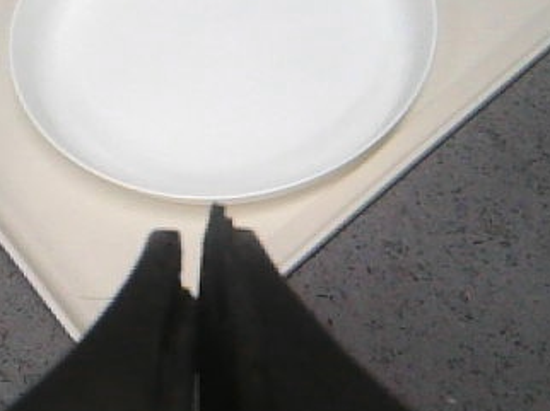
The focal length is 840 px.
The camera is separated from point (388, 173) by 13.1 inches.
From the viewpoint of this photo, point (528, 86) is 13.9 inches away.
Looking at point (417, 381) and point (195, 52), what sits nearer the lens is point (417, 381).
